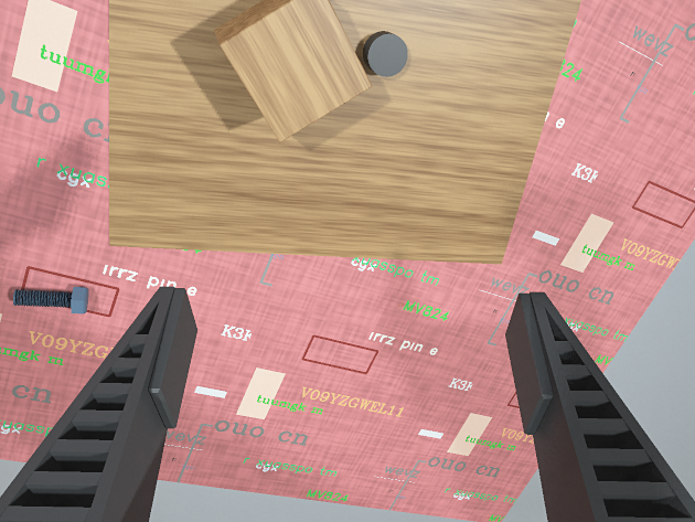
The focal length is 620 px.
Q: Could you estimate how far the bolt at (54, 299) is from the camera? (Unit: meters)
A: 0.36
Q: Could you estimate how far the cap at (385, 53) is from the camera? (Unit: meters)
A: 0.34
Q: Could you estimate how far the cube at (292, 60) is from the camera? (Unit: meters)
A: 0.29
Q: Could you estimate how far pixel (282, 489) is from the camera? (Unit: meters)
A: 0.49
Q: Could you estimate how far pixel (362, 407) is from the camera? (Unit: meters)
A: 0.47
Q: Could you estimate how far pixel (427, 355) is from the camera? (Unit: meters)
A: 0.46
